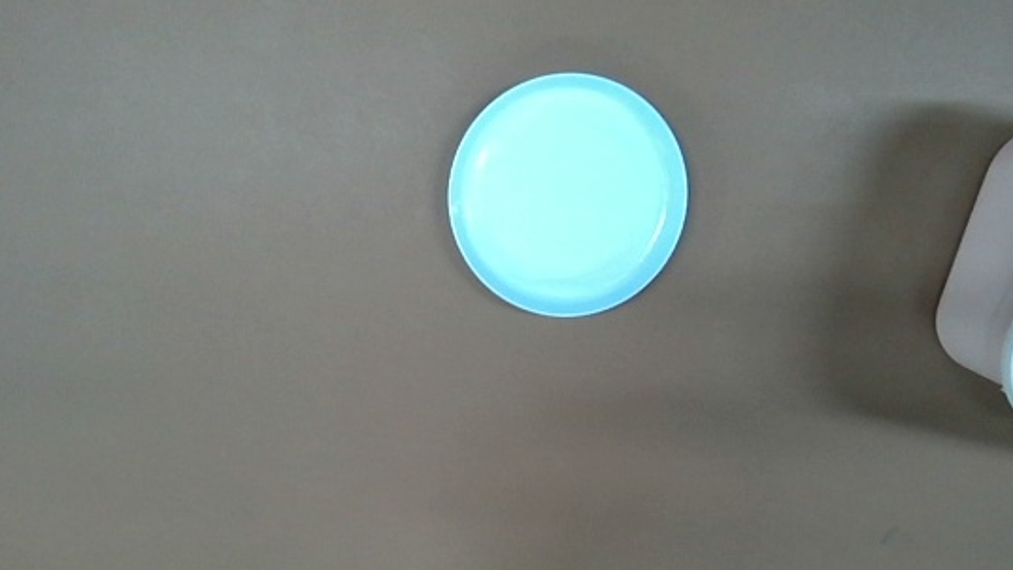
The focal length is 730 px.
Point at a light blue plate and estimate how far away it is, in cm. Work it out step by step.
Position in the image: (566, 185)
Edges: (568, 74), (568, 316)
Apparent size = 316 - 74 = 242 px
Actual size ≈ 18.4 cm
Depth = focal length · actual size / apparent size = 730 · 18.4 / 242 = 55.5 cm
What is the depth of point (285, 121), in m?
0.58
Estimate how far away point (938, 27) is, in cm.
55.1
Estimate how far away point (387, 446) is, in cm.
63.6
